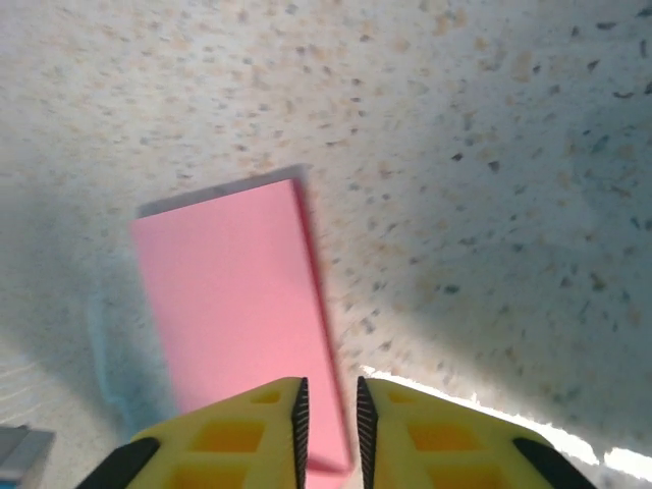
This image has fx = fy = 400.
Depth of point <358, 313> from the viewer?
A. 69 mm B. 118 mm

B

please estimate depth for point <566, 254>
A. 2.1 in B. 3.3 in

B

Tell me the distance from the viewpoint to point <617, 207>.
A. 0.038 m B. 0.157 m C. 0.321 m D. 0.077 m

D

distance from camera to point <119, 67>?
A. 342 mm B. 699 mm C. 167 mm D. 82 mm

C

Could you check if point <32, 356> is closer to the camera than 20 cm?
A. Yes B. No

B

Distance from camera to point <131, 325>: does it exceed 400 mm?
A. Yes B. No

B

